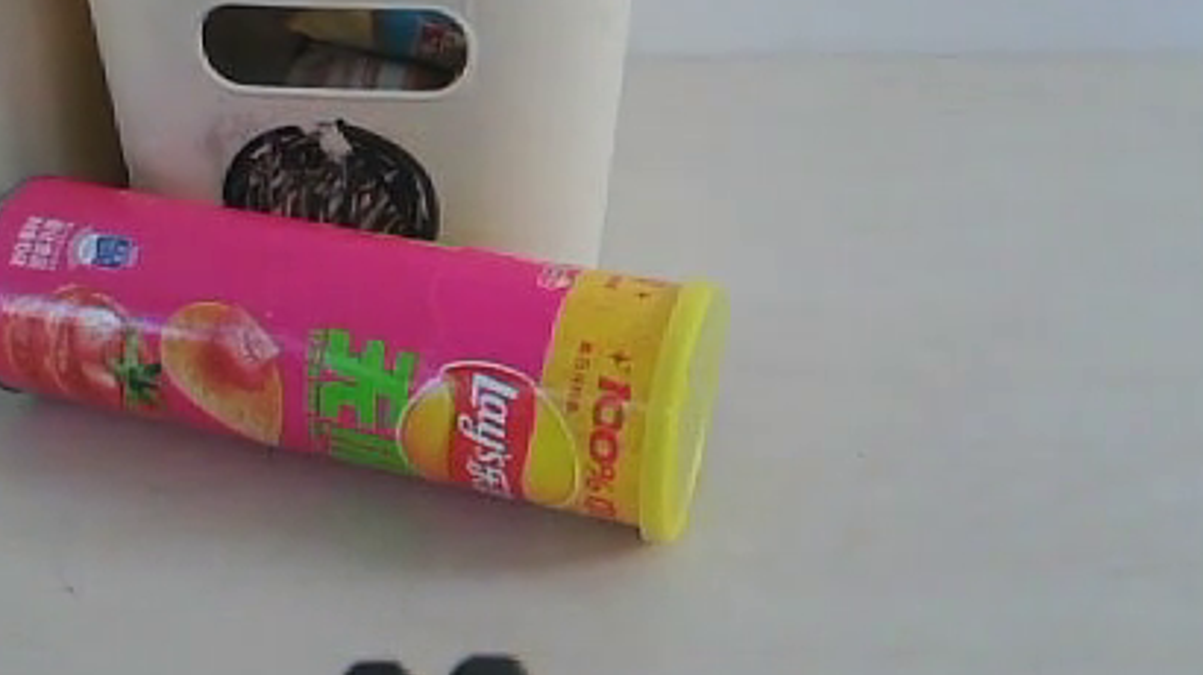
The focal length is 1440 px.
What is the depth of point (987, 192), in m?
0.560
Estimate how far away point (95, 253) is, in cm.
40.8
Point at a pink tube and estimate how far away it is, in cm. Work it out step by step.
Pixel: (338, 353)
Edge pixels: (322, 453), (357, 235)
Apparent size = sqrt((357 - 322)**2 + (453 - 235)**2) = 221 px
Real size ~ 6.1 cm
Distance from the camera = focal length * real size / apparent size = 1440 * 6.1 / 221 = 39.7 cm
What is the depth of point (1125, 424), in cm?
43.9
